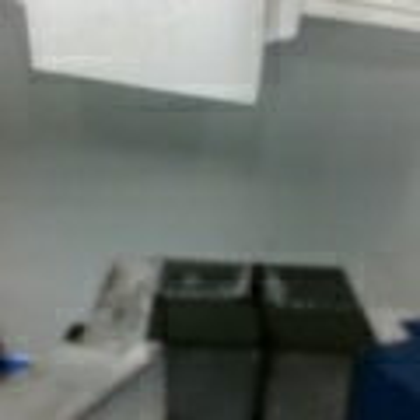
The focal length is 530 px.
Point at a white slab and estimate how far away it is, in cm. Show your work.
Pixel: (215, 47)
Endpoints: (33, 50), (260, 50)
Size in pixels = 260 - 33 = 227 px
Actual size: about 4.1 cm
Distance = focal length * actual size / size in pixels = 530 * 4.1 / 227 = 9.6 cm
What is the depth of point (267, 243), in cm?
15.2
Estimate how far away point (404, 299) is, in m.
0.163
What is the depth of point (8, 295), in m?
0.164
